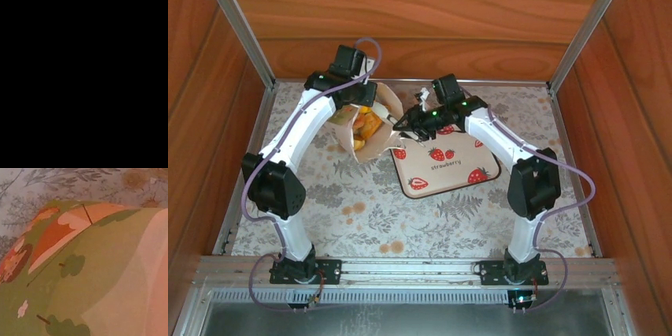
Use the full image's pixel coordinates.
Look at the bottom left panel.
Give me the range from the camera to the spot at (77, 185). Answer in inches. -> The spot at (77, 185) sits about 15.6 in away.
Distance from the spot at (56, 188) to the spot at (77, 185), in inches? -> roughly 0.9 in
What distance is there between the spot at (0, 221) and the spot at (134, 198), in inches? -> 5.9 in
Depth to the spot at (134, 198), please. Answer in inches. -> Close to 14.9 in.
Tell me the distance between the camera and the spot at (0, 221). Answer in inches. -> 15.6 in, roughly.
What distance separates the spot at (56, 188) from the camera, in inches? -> The camera is 15.7 in from the spot at (56, 188).
